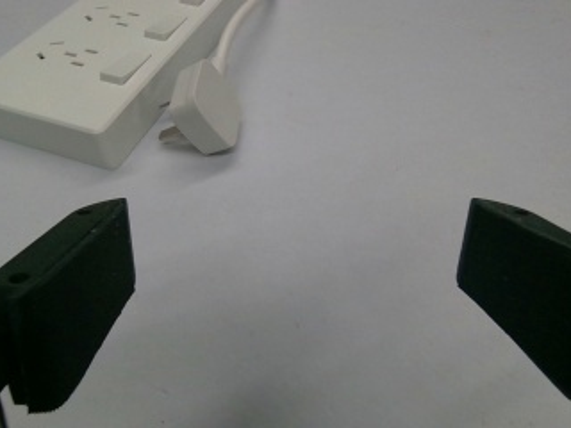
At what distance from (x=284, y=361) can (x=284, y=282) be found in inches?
1.23

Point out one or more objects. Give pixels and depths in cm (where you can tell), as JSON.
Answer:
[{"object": "white power strip", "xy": [84, 66], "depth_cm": 20.2}, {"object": "pale tabletop", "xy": [393, 134], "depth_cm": 21.5}, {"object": "white cord", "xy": [227, 32]}]

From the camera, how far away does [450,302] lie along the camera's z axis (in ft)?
0.517

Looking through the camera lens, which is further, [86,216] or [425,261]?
[425,261]

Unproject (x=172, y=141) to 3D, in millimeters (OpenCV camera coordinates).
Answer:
(-60, -38, 204)

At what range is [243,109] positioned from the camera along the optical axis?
22.2 cm

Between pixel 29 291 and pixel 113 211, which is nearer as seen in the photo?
pixel 29 291

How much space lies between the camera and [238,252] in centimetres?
16.7

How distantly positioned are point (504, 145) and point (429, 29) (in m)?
0.118

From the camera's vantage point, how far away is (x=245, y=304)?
6.01 inches

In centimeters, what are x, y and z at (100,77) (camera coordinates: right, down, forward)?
(-9.5, -7.0, 19.5)

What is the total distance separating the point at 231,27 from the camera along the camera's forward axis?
0.731ft

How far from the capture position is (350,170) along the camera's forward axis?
0.649 feet

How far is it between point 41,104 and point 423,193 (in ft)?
0.626

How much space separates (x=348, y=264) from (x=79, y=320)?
11.4 cm

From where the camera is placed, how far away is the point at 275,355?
0.464 feet

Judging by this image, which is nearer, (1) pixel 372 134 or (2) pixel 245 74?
(1) pixel 372 134

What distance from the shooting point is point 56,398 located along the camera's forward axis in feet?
0.220
